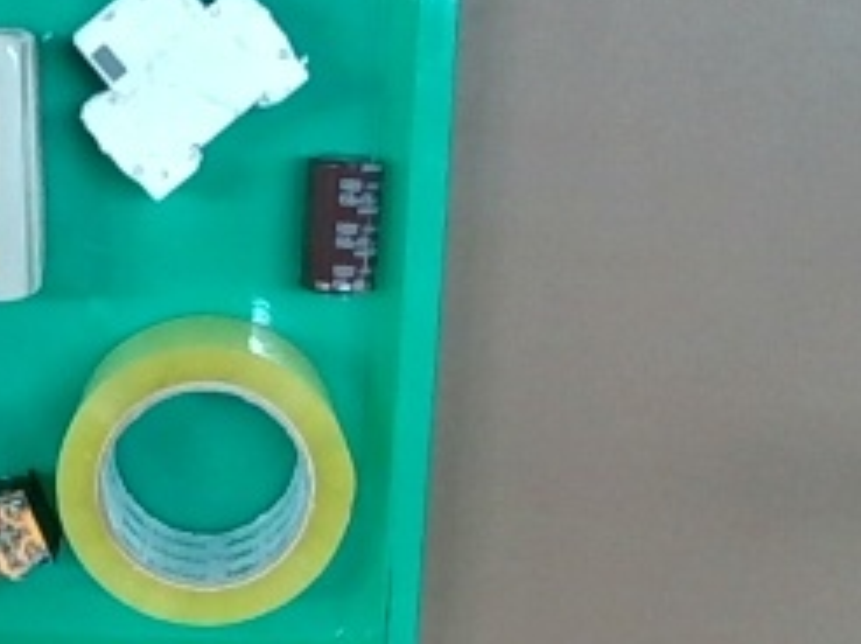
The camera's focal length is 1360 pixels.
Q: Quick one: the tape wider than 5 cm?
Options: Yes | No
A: Yes
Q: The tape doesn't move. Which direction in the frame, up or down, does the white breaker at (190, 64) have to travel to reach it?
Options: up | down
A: down
